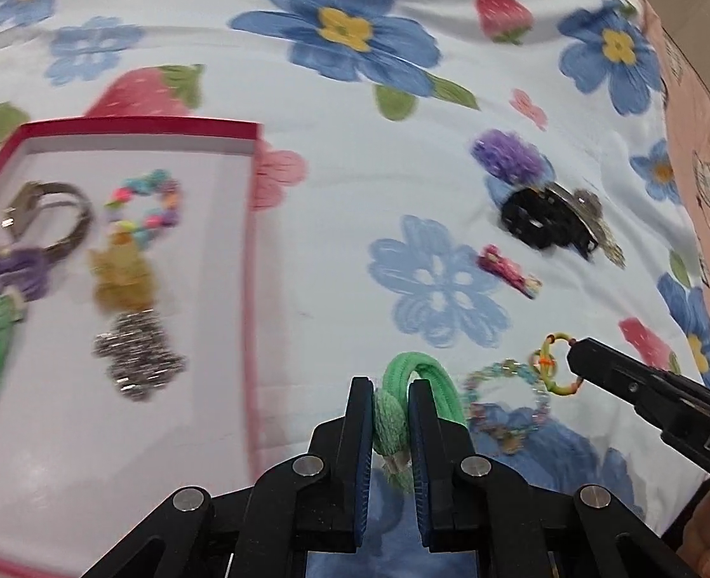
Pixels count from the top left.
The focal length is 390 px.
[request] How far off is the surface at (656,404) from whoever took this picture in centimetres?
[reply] Roughly 13 cm
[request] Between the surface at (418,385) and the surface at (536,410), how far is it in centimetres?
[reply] Roughly 15 cm
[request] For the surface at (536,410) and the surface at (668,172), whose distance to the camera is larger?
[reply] The surface at (668,172)
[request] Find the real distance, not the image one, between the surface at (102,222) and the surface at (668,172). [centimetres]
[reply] Roughly 77 cm
